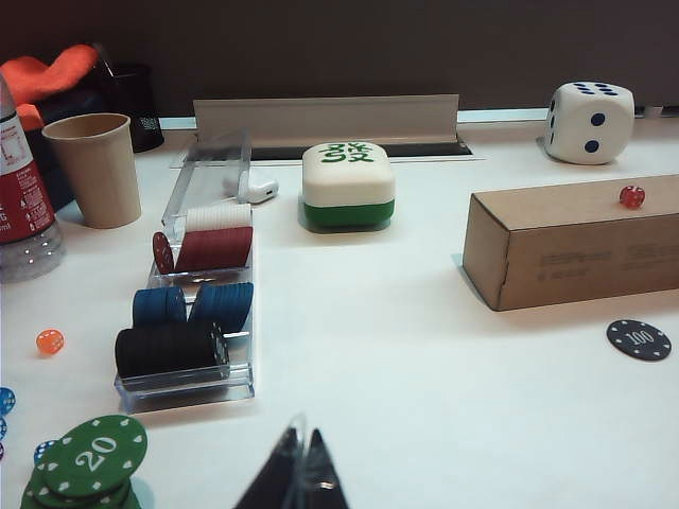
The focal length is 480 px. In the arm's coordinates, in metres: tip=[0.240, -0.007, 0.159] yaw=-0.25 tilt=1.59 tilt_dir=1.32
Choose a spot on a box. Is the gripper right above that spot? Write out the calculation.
Box: pixel (578, 244)
Spot straight below the gripper: below the image
Error right in the image ≈ 0.163 m
Error up in the image ≈ 0.236 m
Image right, in the arm's axes = (cos(yaw), sin(yaw)) = (cos(-0.25), sin(-0.25)) = (0.969, -0.247)
Image up, in the arm's axes = (-sin(yaw), cos(yaw)) = (0.247, 0.969)
Move = error right * image right + error up * image up = 0.163 * (0.969, -0.247) + 0.236 * (0.247, 0.969) = (0.216, 0.188) m
New position = tip + move = (0.240, -0.007) + (0.216, 0.188) = (0.456, 0.181) m
Distance to move = sqrt(0.216^2 + 0.188^2) = 0.286 m
Lined up (within 0.02 m)? 0.286 >= 0.02, so no
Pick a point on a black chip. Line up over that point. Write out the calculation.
Black chip: pixel (639, 339)
Spot straight below the gripper: below the image
Error right in the image ≈ 0.196 m
Error up in the image ≈ 0.195 m
Image right, in the arm's axes = (cos(yaw), sin(yaw)) = (cos(-0.25), sin(-0.25)) = (0.969, -0.247)
Image up, in the arm's axes = (-sin(yaw), cos(yaw)) = (0.247, 0.969)
Move = error right * image right + error up * image up = 0.196 * (0.969, -0.247) + 0.195 * (0.247, 0.969) = (0.238, 0.141) m
New position = tip + move = (0.240, -0.007) + (0.238, 0.141) = (0.478, 0.134) m
Distance to move = sqrt(0.238^2 + 0.141^2) = 0.277 m
Already lined up (within 0.02 m)? 0.277 >= 0.02, so no
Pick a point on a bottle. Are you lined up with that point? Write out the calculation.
Bottle: pixel (23, 195)
Spot straight below the gripper: below the image
Error right in the image ≈ -0.242 m
Error up in the image ≈ 0.279 m
Image right, in the arm's axes = (cos(yaw), sin(yaw)) = (cos(-0.25), sin(-0.25)) = (0.969, -0.247)
Image up, in the arm's axes = (-sin(yaw), cos(yaw)) = (0.247, 0.969)
Move = error right * image right + error up * image up = -0.242 * (0.969, -0.247) + 0.279 * (0.247, 0.969) = (-0.166, 0.330) m
New position = tip + move = (0.240, -0.007) + (-0.166, 0.330) = (0.074, 0.323) m
Distance to move = sqrt((-0.166)^2 + 0.330^2) = 0.369 m
Lined up (within 0.02 m)? 0.369 >= 0.02, so no
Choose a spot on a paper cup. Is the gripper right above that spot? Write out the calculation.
Paper cup: pixel (97, 171)
Spot straight below the gripper: below the image
Error right in the image ≈ -0.222 m
Error up in the image ≈ 0.352 m
Image right, in the arm's axes = (cos(yaw), sin(yaw)) = (cos(-0.25), sin(-0.25)) = (0.969, -0.247)
Image up, in the arm's axes = (-sin(yaw), cos(yaw)) = (0.247, 0.969)
Move = error right * image right + error up * image up = -0.222 * (0.969, -0.247) + 0.352 * (0.247, 0.969) = (-0.128, 0.396) m
New position = tip + move = (0.240, -0.007) + (-0.128, 0.396) = (0.112, 0.389) m
Distance to move = sqrt((-0.128)^2 + 0.396^2) = 0.416 m
Lined up (within 0.02 m)? 0.416 >= 0.02, so no
